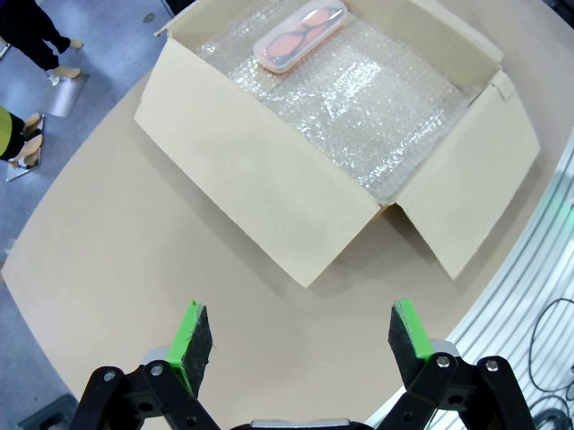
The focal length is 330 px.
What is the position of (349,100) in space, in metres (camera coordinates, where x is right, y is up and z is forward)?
(0.086, 0.164, 0.421)

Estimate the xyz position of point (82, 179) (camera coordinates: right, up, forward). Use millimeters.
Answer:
(-324, 65, 446)

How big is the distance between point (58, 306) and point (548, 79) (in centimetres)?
92.6

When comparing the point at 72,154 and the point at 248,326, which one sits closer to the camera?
the point at 248,326

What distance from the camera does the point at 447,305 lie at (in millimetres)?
375

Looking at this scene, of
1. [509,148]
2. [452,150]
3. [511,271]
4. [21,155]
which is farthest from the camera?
[21,155]

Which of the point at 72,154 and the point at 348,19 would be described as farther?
the point at 72,154

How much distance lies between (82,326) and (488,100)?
0.632m

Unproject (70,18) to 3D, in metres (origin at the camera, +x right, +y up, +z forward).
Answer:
(-1.644, 1.536, 1.729)

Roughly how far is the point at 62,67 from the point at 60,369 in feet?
6.335

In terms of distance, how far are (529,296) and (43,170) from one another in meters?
2.203

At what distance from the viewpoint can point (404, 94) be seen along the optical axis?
0.416m

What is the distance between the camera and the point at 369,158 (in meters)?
0.406

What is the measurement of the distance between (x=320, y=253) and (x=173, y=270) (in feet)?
0.668

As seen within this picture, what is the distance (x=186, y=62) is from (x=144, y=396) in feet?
1.245

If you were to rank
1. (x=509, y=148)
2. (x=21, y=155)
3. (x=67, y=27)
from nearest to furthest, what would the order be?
(x=509, y=148) < (x=21, y=155) < (x=67, y=27)

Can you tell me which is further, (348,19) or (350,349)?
(348,19)

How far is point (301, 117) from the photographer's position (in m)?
0.421

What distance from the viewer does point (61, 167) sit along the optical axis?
1.506 m

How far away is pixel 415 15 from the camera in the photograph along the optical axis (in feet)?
1.179

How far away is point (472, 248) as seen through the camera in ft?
1.078

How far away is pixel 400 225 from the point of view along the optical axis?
39.7cm

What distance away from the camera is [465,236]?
323 mm
